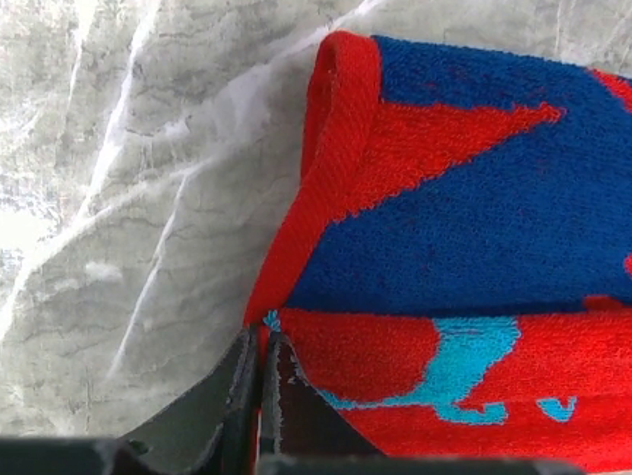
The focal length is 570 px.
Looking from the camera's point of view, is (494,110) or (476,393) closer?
(494,110)

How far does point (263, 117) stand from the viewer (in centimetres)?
14.3

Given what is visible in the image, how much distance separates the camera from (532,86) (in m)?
0.13

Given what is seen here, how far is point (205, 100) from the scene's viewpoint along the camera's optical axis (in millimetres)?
138

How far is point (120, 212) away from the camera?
0.457ft

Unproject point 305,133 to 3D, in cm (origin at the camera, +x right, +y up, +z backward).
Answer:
(-0.3, 2.5, -14.2)

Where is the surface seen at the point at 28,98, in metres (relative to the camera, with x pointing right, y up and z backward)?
(-0.064, 0.031, -0.126)

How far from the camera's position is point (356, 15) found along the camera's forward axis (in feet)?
0.47

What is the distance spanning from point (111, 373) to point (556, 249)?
124mm

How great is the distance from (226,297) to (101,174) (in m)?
0.04

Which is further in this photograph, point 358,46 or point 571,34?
point 571,34

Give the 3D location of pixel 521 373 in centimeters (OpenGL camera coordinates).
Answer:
(5.6, -3.7, -15.7)

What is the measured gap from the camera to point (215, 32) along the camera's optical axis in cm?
13.4

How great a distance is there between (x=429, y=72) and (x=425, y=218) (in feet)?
0.11

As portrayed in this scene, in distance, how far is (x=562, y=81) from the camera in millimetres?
138

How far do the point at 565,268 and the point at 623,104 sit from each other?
0.04 metres

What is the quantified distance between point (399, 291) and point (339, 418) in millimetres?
62

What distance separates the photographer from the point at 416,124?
12.7 cm

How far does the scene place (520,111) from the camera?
13.4 cm

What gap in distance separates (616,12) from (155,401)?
0.545 ft

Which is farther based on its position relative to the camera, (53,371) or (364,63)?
(53,371)
